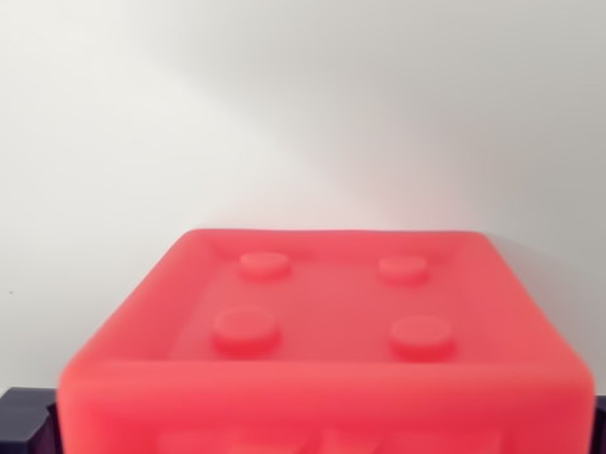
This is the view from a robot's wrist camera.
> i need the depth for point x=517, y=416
6.6 cm
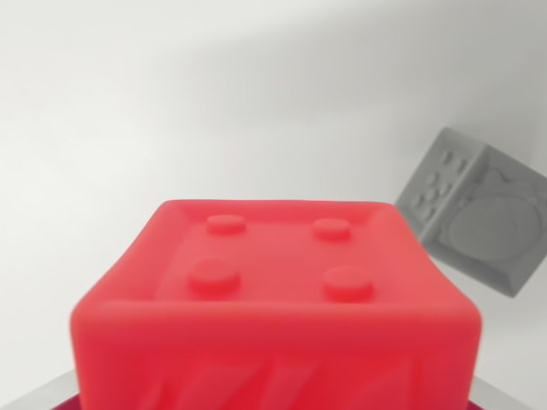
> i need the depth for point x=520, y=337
28.2 cm
